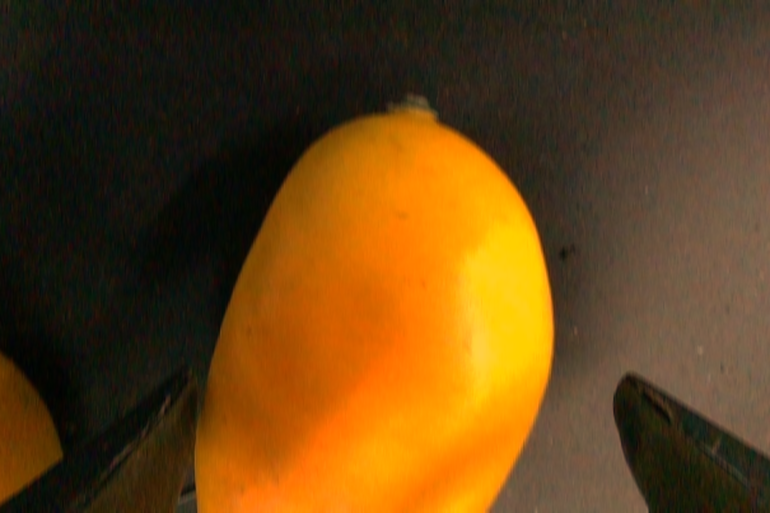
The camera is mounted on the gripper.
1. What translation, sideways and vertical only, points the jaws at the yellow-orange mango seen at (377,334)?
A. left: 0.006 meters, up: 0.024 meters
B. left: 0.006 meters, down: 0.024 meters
A
